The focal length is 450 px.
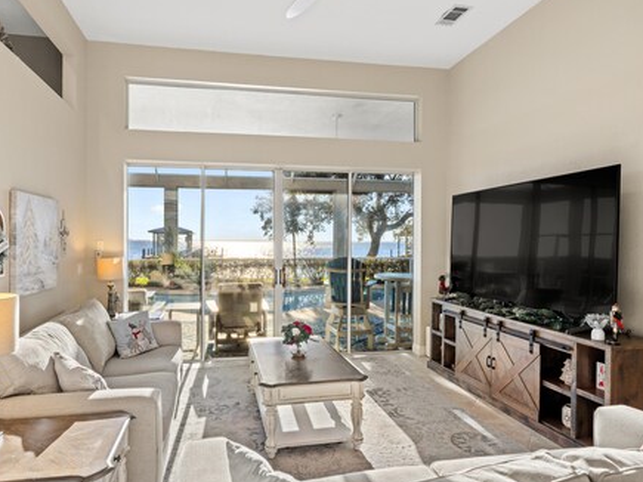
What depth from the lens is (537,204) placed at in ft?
12.4

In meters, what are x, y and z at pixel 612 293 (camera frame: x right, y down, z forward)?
(1.92, 0.35, 3.08)

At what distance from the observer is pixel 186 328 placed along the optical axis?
5105 mm

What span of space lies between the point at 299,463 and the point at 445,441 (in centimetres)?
109

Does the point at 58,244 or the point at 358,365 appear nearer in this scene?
the point at 58,244

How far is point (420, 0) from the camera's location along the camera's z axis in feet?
13.4

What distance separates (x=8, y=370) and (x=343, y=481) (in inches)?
67.2

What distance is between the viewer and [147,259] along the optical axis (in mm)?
5000

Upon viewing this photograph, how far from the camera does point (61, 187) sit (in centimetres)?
391

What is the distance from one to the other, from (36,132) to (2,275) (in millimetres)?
1244

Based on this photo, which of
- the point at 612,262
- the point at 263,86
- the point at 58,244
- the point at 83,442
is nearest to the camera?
the point at 83,442

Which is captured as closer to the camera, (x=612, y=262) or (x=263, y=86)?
(x=612, y=262)

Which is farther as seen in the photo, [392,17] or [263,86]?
[263,86]

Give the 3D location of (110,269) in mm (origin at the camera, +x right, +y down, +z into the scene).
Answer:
(-2163, 296, 4393)

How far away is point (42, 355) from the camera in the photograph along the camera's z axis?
2251 millimetres

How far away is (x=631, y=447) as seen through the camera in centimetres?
180

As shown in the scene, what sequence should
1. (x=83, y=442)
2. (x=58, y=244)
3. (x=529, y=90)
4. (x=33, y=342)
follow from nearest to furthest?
(x=83, y=442), (x=33, y=342), (x=58, y=244), (x=529, y=90)

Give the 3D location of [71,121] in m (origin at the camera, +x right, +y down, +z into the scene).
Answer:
(-2.46, -1.16, 4.23)

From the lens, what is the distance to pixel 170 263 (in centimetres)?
504

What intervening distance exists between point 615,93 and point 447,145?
236cm

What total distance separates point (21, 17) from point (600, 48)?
452cm

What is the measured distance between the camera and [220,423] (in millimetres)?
3325

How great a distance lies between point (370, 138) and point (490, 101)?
1384mm
